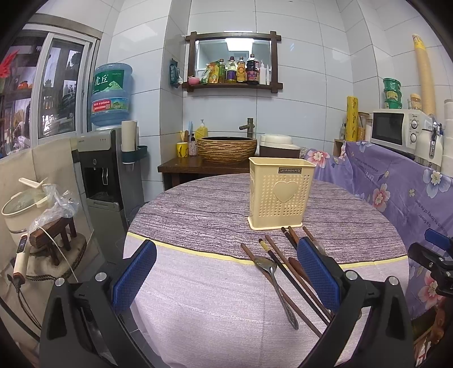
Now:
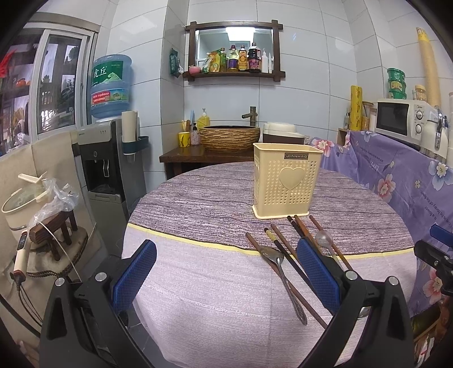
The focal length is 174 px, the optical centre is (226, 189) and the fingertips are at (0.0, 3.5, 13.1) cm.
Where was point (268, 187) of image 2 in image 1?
[262, 200]
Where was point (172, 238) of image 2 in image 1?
[170, 247]
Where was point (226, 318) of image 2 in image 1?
[221, 323]
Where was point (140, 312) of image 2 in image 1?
[139, 317]
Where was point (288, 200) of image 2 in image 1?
[282, 212]
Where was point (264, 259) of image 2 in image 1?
[258, 268]
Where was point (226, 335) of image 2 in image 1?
[221, 338]
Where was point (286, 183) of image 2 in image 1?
[280, 196]
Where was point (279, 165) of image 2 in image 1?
[274, 179]
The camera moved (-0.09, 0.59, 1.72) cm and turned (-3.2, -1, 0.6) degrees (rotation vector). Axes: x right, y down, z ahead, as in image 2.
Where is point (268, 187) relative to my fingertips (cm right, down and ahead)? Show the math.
Same point in image 1: (262, 200)
Lens distortion: small
With the camera's turn undone = (262, 200) rotated by (3.2, 1, -0.6) degrees = (265, 190)
Shift in x = 265 - 268 = -3 px, too small to triangulate
Estimated depth ~ 34.2 cm
Right of the camera = (x - centre x) * depth / focal length = (268 - 226) * 34.2 / 174 = 8.3 cm
Down from the camera = (y - centre y) * depth / focal length = (187 - 189) * 34.2 / 174 = -0.4 cm
From the fingertips = (right, down, depth) - fingertips = (8.3, -0.4, 34.2) - (0.0, 3.5, 13.1) = (8.3, -3.9, 21.1) cm
Between the fingers? no
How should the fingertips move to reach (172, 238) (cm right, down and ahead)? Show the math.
Same point in image 1: (170, 247)
Lens distortion: small
With the camera's turn undone = (170, 247) rotated by (3.2, 1, -0.6) degrees = (175, 237)
Shift in x = 175 - 172 = 3 px, too small to triangulate
Estimated depth ~ 31.3 cm
Right of the camera ~ -10.4 cm
Down from the camera ~ 9.3 cm
From the fingertips = (right, down, depth) - fingertips = (-10.4, 9.3, 31.3) - (0.0, 3.5, 13.1) = (-10.4, 5.8, 18.2) cm
Between the fingers? no
